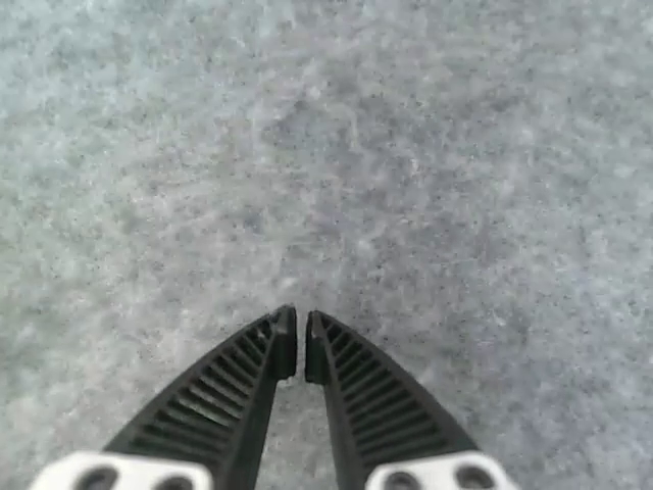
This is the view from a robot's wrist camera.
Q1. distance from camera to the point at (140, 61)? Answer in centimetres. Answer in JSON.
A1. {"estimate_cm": 15.1}

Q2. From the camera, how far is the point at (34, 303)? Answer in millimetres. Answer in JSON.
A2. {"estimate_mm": 143}

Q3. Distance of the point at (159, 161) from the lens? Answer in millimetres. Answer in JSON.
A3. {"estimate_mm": 146}

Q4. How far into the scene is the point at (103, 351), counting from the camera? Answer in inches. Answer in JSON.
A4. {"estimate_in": 5.5}

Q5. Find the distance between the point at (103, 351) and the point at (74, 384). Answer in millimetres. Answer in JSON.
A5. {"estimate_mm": 13}

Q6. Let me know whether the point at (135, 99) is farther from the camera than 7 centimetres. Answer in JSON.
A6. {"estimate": true}

